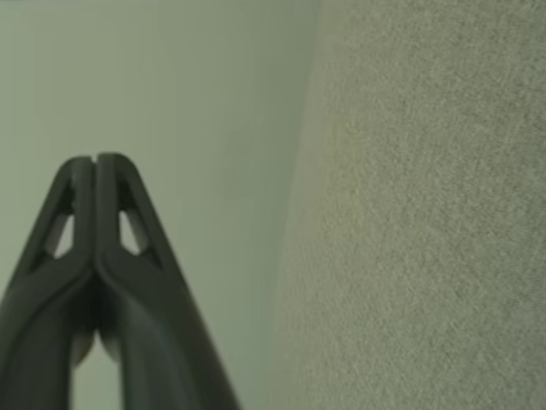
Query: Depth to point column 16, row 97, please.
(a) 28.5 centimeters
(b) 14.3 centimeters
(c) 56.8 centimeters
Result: c
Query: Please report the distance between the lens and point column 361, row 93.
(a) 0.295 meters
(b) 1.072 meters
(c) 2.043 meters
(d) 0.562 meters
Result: a
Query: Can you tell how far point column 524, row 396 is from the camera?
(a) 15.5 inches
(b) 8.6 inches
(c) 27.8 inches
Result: b
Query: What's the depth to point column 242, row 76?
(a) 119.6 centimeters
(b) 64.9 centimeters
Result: b
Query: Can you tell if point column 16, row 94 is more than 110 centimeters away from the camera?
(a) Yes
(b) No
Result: b
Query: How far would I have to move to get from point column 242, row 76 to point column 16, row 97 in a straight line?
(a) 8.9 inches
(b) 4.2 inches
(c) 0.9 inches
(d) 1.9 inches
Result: a
